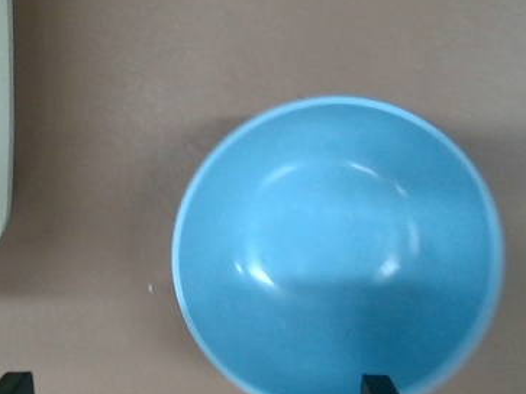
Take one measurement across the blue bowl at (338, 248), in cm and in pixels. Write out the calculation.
Actual size ≈ 13.5 cm
Edge pixels: (173, 257), (502, 257)
Apparent size = 502 − 173 = 329 px
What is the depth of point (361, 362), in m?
0.248
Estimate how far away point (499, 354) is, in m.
0.282
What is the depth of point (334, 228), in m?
0.259
